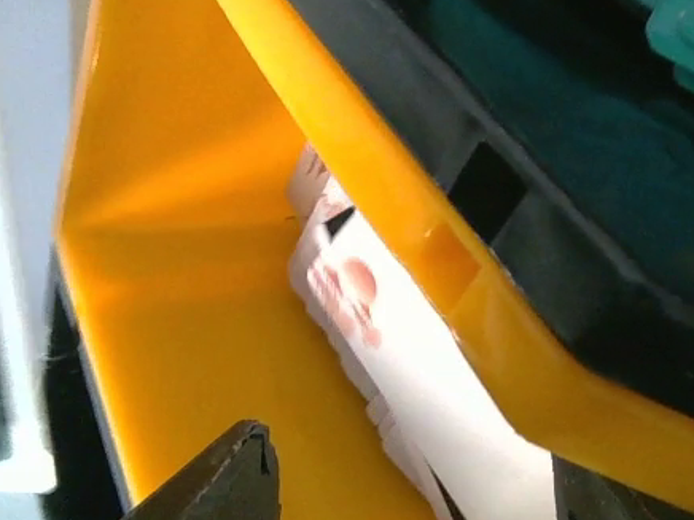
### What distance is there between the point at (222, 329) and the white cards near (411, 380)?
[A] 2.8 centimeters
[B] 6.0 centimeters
B

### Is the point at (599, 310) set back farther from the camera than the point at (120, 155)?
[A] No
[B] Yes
A

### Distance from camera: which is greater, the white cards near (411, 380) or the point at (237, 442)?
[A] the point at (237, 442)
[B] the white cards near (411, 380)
B

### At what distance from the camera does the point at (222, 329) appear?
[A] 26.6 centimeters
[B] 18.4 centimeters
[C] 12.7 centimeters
B

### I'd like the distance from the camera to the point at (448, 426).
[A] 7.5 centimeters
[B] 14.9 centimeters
B

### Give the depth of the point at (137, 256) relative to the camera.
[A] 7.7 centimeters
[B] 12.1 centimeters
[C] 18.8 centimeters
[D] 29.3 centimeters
C

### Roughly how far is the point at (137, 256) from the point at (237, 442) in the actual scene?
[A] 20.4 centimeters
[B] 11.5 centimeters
B

